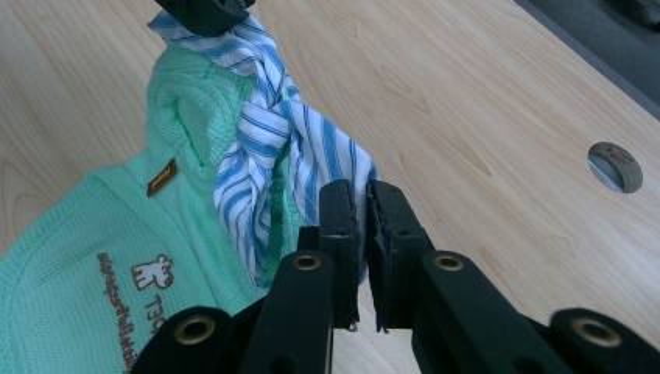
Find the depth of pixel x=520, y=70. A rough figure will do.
It's roughly 32 cm from the lens.

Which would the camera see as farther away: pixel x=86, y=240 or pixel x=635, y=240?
That's pixel x=635, y=240.

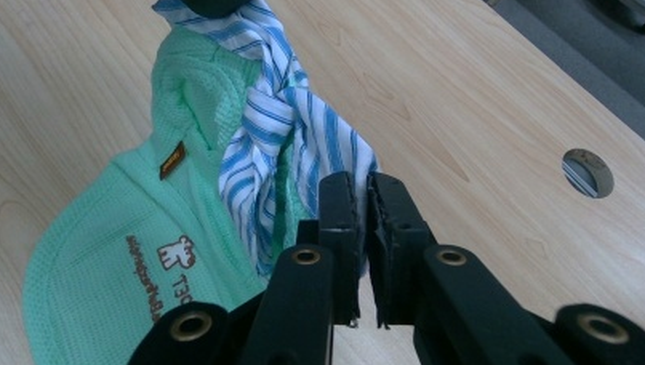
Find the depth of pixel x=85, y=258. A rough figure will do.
It's roughly 22 cm from the lens.

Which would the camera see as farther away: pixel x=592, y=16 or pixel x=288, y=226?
That's pixel x=592, y=16.

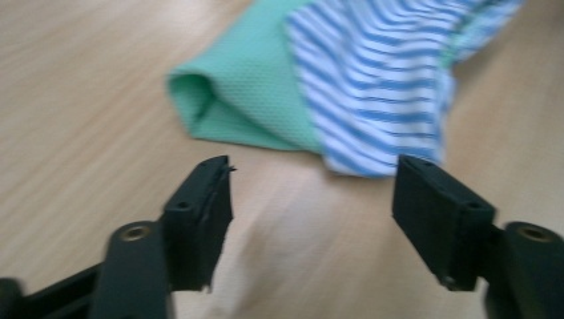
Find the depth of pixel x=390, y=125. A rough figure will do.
It's roughly 16 cm from the lens.

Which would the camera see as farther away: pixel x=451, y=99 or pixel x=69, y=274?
That's pixel x=451, y=99.

